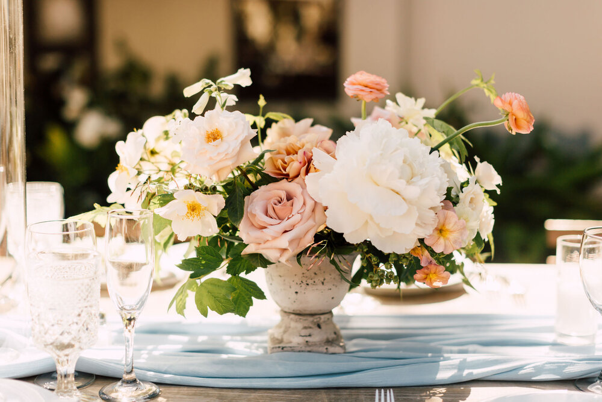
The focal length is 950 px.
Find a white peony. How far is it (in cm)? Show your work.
Location: (380, 187)
Endpoints: (314, 158), (436, 211)
Apparent size = √((436 - 314)² + (211 - 158)²) = 133 px
Physical size ≈ 13.3 cm
Distance = focal length × physical size / apparent size = 950 × 13.3 / 133 = 95.0 cm
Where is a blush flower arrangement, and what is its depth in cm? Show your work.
Location: (310, 188)
Endpoints: (79, 217), (498, 184)
Apparent size = √((498 - 79)² + (217 - 184)²) = 420 px
Physical size ≈ 44.9 cm
Distance = focal length × physical size / apparent size = 950 × 44.9 / 420 = 101.6 cm
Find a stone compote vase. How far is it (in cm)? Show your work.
Location: (307, 304)
Endpoints: (299, 351), (315, 260)
Apparent size = √((315 - 299)² + (351 - 260)²) = 92 px
Physical size ≈ 10.6 cm
Distance = focal length × physical size / apparent size = 950 × 10.6 / 92 = 109.5 cm
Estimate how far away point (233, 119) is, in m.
0.987
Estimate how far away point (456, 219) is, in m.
0.991
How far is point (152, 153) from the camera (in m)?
1.143
